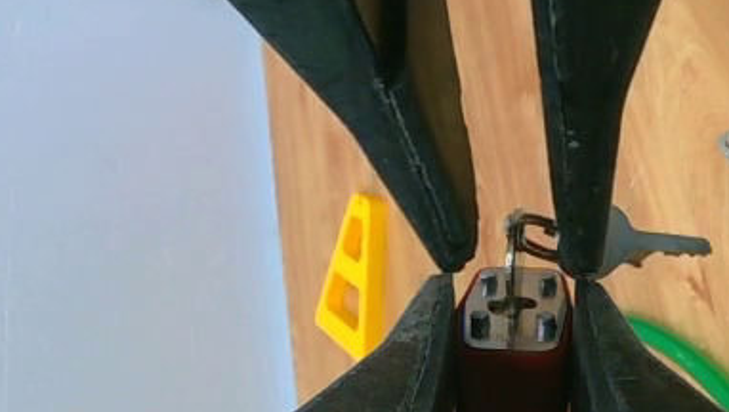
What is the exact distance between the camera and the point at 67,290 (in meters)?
0.784

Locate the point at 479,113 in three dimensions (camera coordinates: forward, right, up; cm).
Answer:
(55.4, 7.9, 6.3)

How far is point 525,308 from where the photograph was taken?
0.130 metres

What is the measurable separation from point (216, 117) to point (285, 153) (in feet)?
0.305

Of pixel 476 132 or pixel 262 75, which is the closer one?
pixel 476 132

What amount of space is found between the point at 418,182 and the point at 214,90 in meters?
0.841

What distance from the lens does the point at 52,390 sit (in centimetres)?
74.6

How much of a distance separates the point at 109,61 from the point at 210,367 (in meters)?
0.328

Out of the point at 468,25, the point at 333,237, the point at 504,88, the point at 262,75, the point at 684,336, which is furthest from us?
the point at 262,75

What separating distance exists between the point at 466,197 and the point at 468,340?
0.022 meters

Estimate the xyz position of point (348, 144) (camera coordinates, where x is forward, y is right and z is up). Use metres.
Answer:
(0.736, -0.011, 0.054)

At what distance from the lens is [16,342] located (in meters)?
0.751

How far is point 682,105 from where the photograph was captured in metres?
0.390

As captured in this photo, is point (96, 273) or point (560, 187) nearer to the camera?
point (560, 187)

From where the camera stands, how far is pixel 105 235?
81.6cm

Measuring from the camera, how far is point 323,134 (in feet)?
2.591

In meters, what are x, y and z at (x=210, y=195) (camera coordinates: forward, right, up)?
(0.876, -0.149, 0.011)

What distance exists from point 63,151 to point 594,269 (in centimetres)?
77.6

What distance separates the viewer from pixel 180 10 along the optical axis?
3.125 ft

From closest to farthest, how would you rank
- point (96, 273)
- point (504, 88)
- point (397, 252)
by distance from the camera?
1. point (504, 88)
2. point (397, 252)
3. point (96, 273)

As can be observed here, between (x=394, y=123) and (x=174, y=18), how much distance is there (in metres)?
0.890

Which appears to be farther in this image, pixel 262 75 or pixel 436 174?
pixel 262 75

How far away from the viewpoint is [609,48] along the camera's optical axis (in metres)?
0.088
